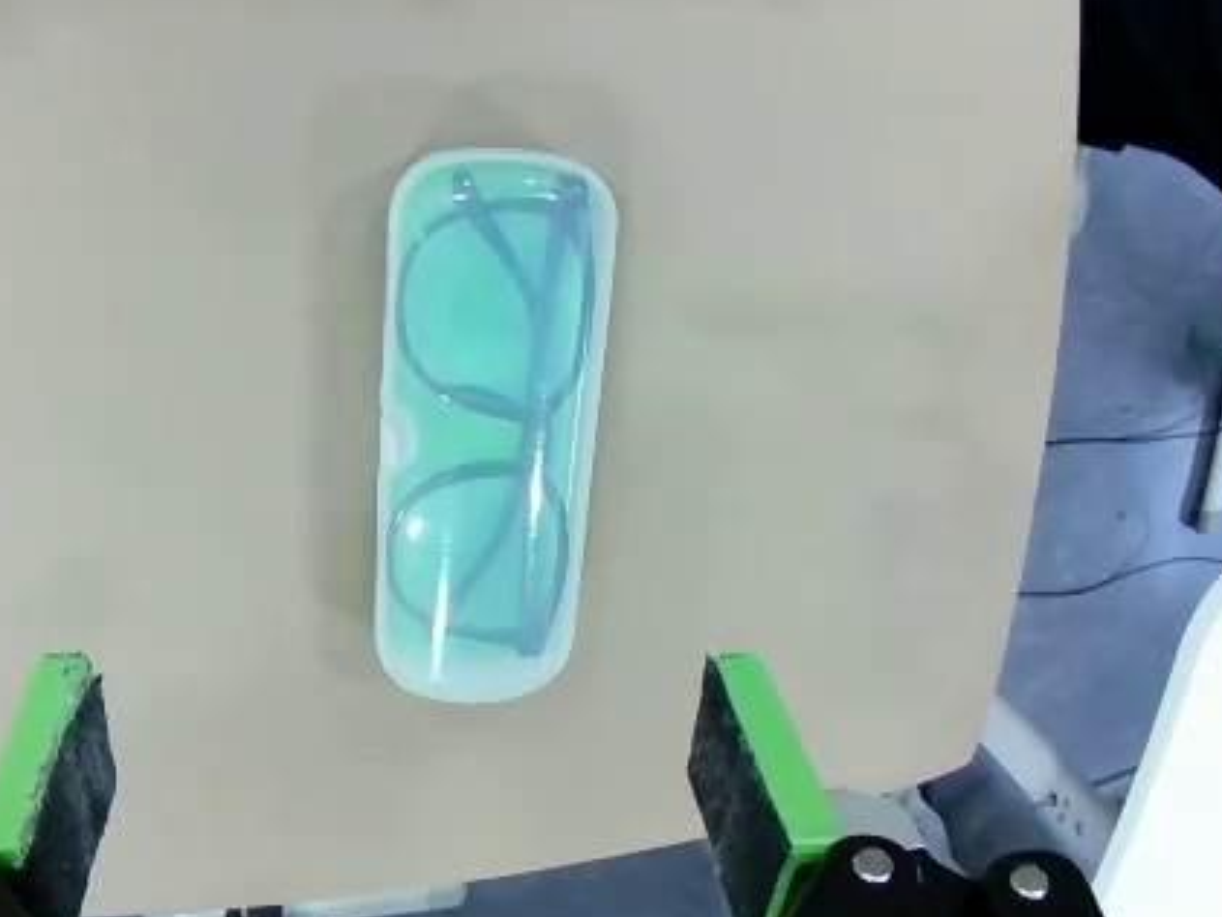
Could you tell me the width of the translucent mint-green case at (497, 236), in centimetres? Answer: Something like 5.7 cm.
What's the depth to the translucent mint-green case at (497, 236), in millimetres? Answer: Roughly 267 mm.
